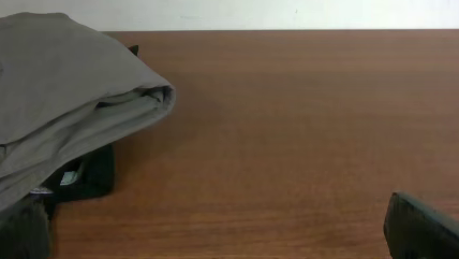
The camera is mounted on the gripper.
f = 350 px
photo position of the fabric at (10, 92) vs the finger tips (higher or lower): Higher.
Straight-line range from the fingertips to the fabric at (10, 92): 11 inches.
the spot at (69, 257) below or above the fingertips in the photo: Below.
